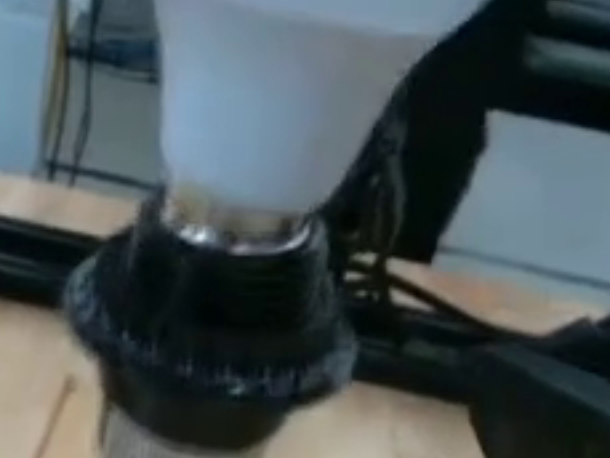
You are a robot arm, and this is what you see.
In this image, the depth of the black socket near (209, 315) is roughly 143 mm.
The point at (129, 280) sits 147 mm from the camera.
Between the point at (275, 318) and the point at (454, 78), the more distant from the lens is the point at (454, 78).
Comparing the point at (9, 3) and the point at (145, 278), the more distant object is the point at (9, 3).
